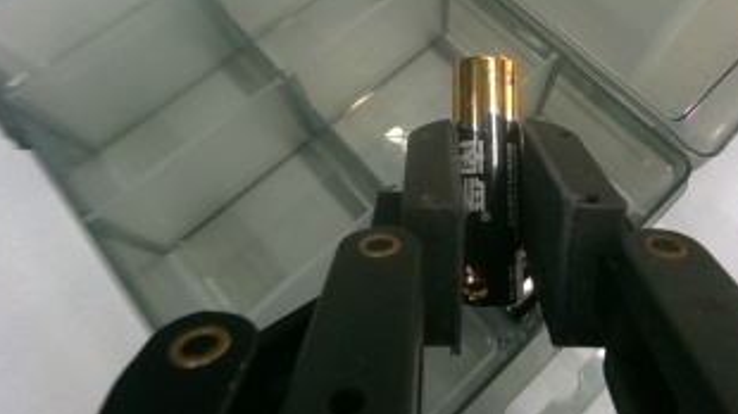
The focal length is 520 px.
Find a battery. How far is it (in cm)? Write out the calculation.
Location: (486, 86)
Edge pixels: (484, 55), (493, 305)
Span in the image = sqrt((493 - 484)^2 + (305 - 55)^2) = 250 px
Physical span: about 4.8 cm
Distance = focal length * physical span / span in the image = 520 * 4.8 / 250 = 10.0 cm
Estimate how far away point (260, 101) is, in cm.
14.8
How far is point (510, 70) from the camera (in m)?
0.104
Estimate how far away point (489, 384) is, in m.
0.119
